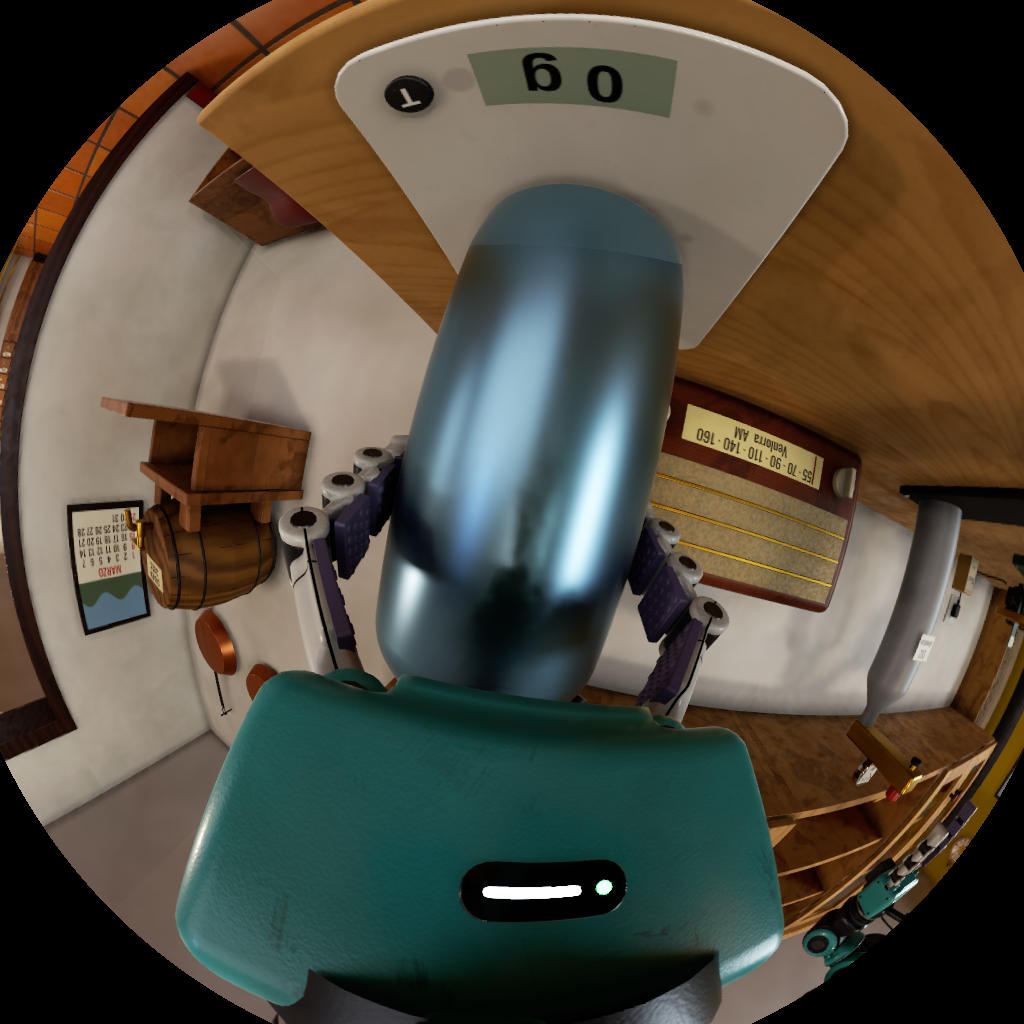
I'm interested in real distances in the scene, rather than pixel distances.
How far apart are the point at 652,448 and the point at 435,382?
7.4cm

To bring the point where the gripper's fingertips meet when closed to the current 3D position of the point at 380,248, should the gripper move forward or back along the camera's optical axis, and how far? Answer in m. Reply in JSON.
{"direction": "forward", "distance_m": 0.033}

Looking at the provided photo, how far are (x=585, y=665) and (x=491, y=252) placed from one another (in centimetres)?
14.7

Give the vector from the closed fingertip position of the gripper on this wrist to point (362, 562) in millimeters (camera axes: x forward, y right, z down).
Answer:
(491, -307, 110)

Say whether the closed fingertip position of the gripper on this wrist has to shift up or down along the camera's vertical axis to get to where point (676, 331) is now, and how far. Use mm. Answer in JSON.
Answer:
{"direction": "up", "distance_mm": 59}

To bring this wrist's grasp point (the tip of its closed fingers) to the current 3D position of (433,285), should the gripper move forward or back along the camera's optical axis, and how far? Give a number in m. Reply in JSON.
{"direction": "forward", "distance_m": 0.088}

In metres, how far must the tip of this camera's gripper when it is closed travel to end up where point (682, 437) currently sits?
0.225

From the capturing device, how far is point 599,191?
0.080 m

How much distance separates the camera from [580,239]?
0.082 meters

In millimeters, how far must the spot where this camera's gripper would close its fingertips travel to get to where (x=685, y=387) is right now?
246

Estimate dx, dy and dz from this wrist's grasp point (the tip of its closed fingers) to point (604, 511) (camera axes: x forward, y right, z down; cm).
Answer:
(-5.4, 2.3, 0.8)

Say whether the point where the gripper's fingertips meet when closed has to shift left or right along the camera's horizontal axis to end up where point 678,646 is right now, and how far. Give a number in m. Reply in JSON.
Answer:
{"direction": "right", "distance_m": 0.042}

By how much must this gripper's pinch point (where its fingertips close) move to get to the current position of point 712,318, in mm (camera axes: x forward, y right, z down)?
(7, 116, -108)

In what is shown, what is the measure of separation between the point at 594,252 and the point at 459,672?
13.7 centimetres

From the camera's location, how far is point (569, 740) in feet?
0.128

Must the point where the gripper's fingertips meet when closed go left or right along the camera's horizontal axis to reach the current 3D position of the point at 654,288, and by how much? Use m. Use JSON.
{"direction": "right", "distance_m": 0.044}

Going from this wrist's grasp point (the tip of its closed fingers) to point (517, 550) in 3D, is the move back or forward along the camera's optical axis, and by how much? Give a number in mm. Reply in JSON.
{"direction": "back", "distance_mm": 58}

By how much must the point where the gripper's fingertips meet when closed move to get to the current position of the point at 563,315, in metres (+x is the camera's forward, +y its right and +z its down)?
(-0.065, 0.011, -0.048)

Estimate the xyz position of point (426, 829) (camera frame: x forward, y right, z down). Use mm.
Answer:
(25, -9, 34)

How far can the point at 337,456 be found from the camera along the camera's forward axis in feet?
2.092
